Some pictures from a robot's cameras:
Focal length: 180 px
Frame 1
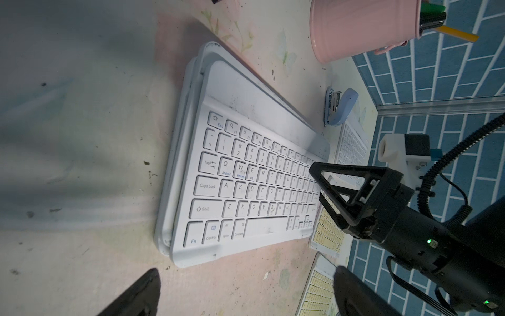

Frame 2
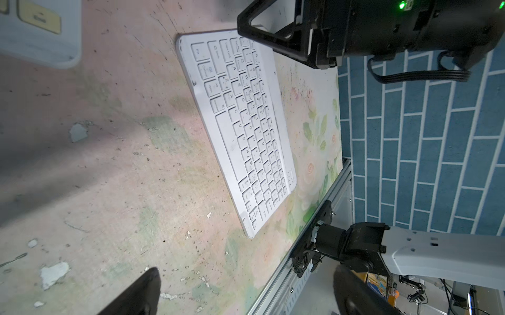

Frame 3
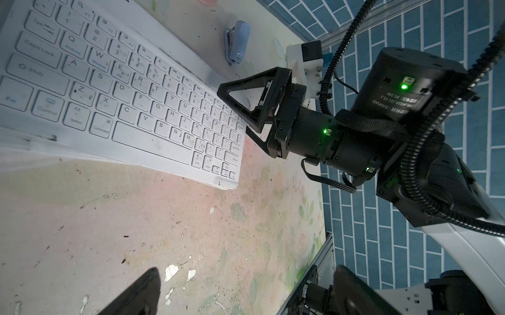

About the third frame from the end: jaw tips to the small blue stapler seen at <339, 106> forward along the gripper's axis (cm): 25
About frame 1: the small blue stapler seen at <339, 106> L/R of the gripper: right
